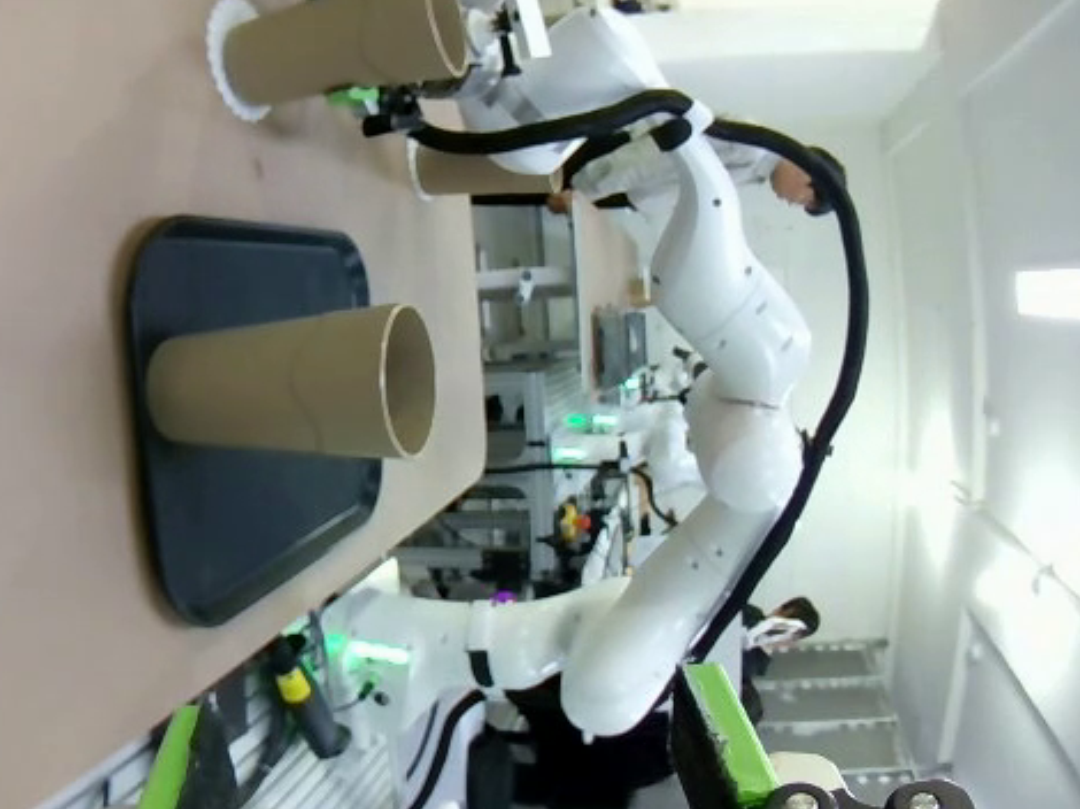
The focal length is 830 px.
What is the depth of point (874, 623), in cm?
475.5
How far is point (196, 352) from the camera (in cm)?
46.9
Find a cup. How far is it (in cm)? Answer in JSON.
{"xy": [338, 382], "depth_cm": 42.2}
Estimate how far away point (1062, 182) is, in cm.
250.5
